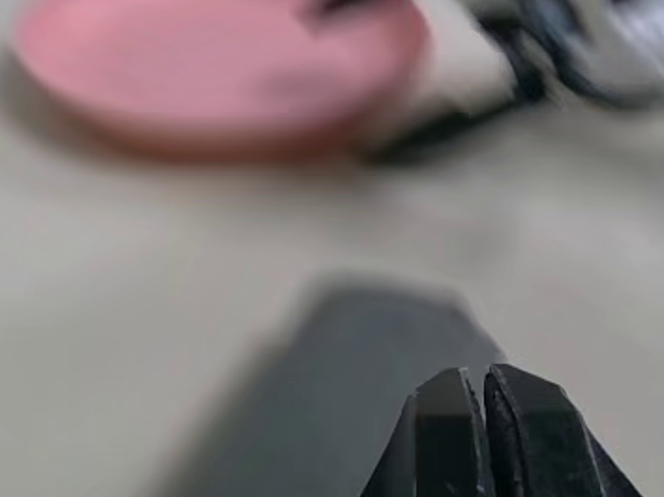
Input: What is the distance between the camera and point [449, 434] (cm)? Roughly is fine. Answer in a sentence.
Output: Point [449, 434] lies at roughly 7cm from the camera.
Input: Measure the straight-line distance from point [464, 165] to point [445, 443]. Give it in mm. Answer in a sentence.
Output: The 3D distance between point [464, 165] and point [445, 443] comes to 262mm.
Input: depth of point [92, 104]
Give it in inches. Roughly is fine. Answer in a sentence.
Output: Point [92, 104] has a depth from the camera of 12in.
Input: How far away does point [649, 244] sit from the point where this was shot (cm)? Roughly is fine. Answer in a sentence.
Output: Point [649, 244] is at a depth of 28cm.
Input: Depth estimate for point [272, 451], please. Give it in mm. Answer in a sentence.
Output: Point [272, 451] lies at roughly 203mm from the camera.
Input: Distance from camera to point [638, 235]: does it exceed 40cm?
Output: no
